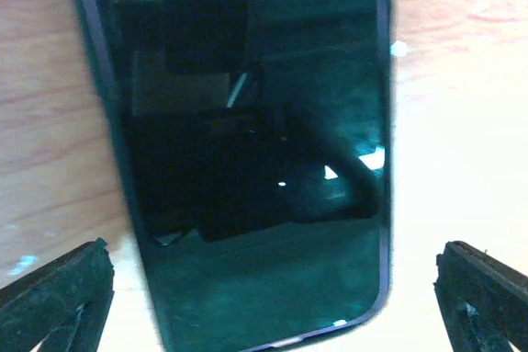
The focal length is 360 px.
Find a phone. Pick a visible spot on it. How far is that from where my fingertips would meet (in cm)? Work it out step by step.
Where the fingertips would meet: pixel (273, 264), depth ≈ 9.5 cm
Phone: pixel (236, 26), depth ≈ 9.6 cm
Ahead = object depth - fingertip depth = 9.6 - 9.5 = 0.1 cm
Right of the fingertips ≈ -1.0 cm
Down from the fingertips ≈ -6.3 cm
Distance = √(ahead² + right² + down²) = √(0.1² + (-1.0)² + (-6.3)²) = 6.4 cm
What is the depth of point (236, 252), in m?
0.110
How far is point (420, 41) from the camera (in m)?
0.114
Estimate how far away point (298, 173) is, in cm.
10.9
